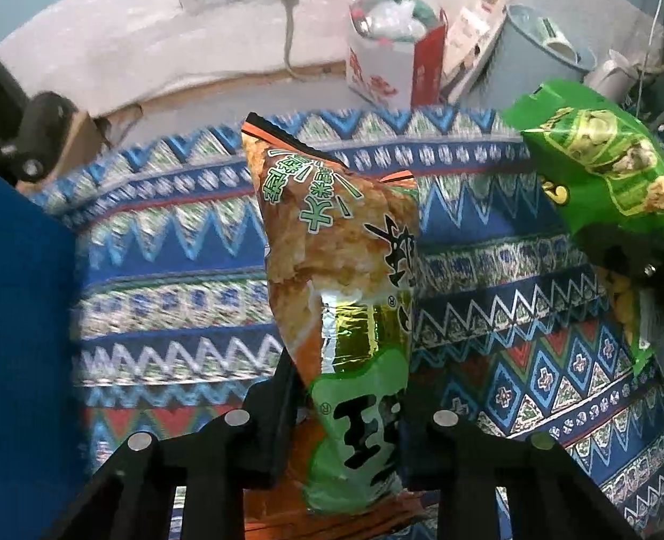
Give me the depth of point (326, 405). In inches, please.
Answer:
Estimated at 3.3 inches.
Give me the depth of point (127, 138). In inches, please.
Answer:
Estimated at 26.9 inches.
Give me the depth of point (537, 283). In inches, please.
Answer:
Estimated at 7.9 inches.
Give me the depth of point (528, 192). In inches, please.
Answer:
Estimated at 8.3 inches.
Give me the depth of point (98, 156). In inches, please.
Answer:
Estimated at 26.4 inches.
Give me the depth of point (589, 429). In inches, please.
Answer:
Estimated at 6.6 inches.
